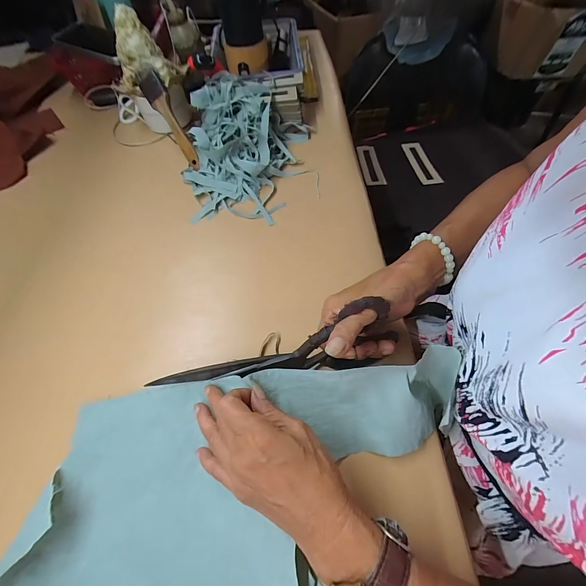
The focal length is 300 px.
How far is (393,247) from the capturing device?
58.3 centimetres

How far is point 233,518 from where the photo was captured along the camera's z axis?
0.233 metres

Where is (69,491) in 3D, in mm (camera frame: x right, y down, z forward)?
(-195, 173, 258)

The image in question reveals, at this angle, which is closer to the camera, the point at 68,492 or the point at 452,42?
the point at 68,492

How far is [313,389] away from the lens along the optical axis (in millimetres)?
263

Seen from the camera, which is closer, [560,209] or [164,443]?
[560,209]

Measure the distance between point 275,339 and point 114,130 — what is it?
0.503 metres

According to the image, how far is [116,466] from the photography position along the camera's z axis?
26.4 centimetres

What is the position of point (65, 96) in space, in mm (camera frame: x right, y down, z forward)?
(-456, -395, 593)

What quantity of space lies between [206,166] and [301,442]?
1.351ft

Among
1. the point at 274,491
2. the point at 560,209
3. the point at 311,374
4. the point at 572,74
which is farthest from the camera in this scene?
the point at 572,74

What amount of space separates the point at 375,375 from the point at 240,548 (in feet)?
0.548

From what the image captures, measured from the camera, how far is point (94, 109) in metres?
0.572

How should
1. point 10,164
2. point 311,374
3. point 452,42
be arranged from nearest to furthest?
point 311,374, point 10,164, point 452,42

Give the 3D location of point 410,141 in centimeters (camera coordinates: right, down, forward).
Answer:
(27.7, -35.8, 69.9)

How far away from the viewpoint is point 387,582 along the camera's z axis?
16.8 cm

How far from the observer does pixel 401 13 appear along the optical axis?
27.49 inches

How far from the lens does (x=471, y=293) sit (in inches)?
8.52

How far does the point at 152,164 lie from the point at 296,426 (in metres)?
0.484

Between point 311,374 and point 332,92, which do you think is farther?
point 332,92

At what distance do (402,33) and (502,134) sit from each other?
352 millimetres

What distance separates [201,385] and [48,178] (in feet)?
1.606

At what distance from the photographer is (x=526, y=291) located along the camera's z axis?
177 mm
